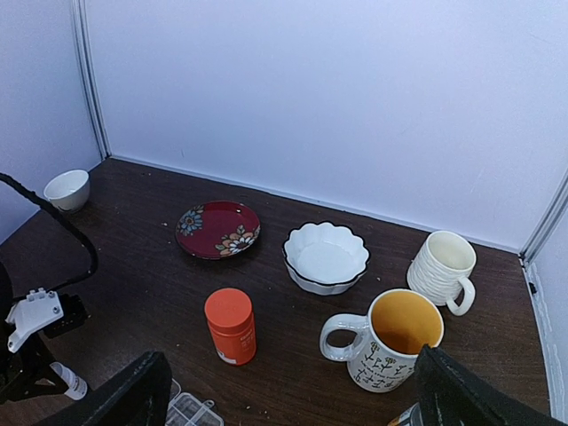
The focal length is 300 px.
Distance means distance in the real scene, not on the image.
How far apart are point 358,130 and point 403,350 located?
0.391 metres

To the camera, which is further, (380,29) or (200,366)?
(380,29)

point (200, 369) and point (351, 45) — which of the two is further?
point (351, 45)

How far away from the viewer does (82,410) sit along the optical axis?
0.169 ft

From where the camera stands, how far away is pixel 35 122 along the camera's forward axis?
1.793 feet

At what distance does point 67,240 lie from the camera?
1.641 feet

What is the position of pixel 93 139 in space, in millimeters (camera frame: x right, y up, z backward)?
(-587, 213, -760)

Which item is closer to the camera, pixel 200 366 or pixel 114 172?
pixel 200 366

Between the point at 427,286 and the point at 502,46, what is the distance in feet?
1.398

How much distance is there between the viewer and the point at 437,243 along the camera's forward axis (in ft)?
1.477

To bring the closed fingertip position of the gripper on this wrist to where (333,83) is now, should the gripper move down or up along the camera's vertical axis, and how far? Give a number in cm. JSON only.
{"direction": "up", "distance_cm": 28.6}

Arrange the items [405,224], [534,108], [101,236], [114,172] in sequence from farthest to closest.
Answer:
1. [114,172]
2. [405,224]
3. [101,236]
4. [534,108]

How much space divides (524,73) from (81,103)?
41.14 inches

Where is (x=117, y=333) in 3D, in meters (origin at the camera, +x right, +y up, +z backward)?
(-0.250, -0.180, -0.367)

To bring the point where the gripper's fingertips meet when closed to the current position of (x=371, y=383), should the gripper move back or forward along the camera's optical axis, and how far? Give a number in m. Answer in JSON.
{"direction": "forward", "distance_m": 0.217}

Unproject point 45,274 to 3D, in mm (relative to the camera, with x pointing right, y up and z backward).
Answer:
(-454, -120, -427)

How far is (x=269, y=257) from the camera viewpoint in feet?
1.676

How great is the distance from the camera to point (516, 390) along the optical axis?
0.994 feet

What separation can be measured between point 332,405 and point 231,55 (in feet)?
2.019

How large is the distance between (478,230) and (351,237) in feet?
1.058

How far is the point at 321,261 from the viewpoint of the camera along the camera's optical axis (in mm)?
497

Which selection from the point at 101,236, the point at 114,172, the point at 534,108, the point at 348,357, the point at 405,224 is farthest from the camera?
the point at 114,172

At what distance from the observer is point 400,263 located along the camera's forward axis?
51.2cm

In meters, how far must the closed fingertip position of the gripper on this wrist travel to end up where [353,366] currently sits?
0.280

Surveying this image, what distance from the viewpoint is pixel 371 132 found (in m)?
0.543

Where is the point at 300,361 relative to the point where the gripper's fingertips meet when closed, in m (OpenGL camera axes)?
(0.014, -0.145, -0.271)

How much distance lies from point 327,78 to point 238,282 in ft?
1.276
